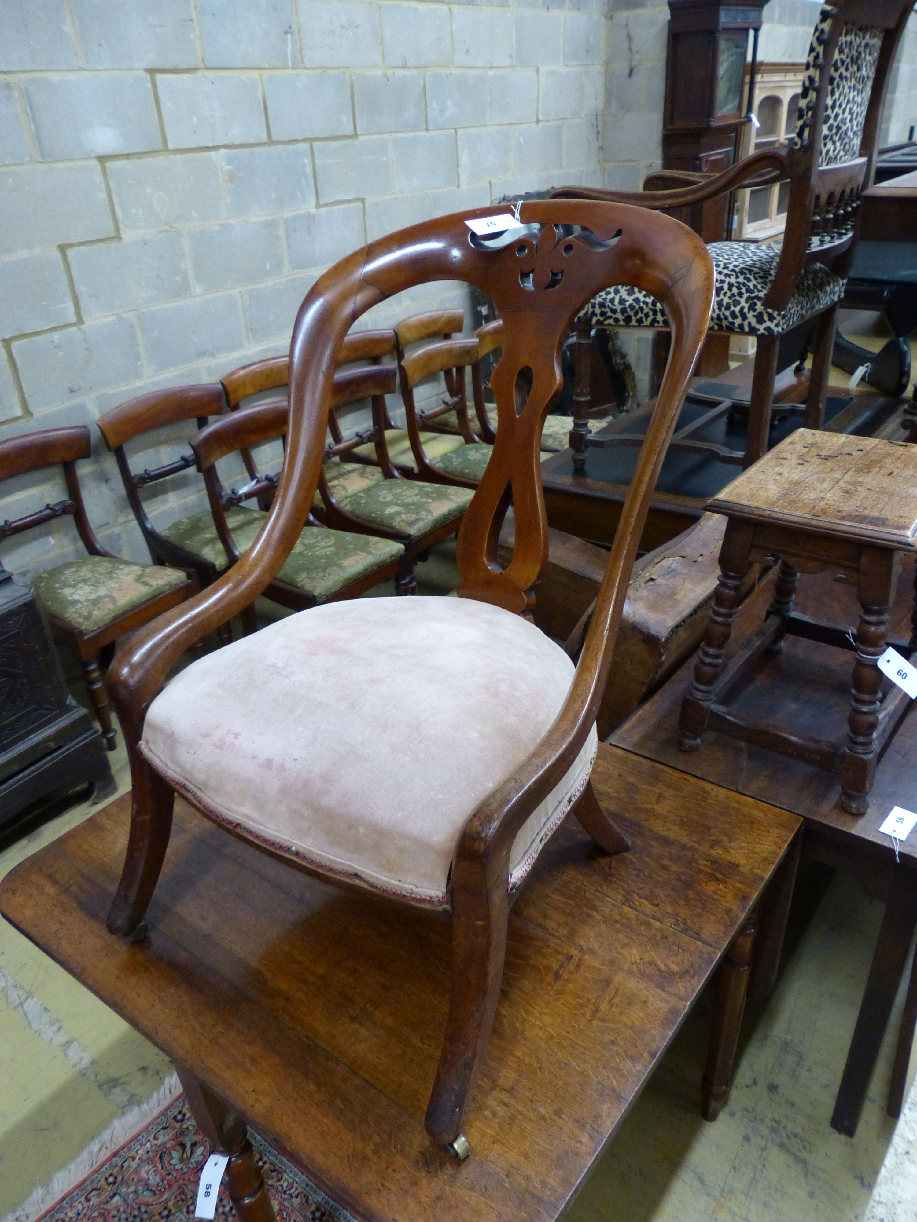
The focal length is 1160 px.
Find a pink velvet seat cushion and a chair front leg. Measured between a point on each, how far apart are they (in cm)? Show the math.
Pink velvet seat cushion: at (370, 733), depth ≈ 111.1 cm
Chair front leg: at (469, 1007), depth ≈ 103.7 cm
Gap across the image ≈ 25.6 cm
Depth gap = 111.1 - 103.7 = 7.4 cm
Distance = √(gap across the image² + depth gap²) = √(25.6² + 7.4²) = 26.6 cm
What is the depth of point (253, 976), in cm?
123.7
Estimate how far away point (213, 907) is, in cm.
132.1
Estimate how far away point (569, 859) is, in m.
1.369
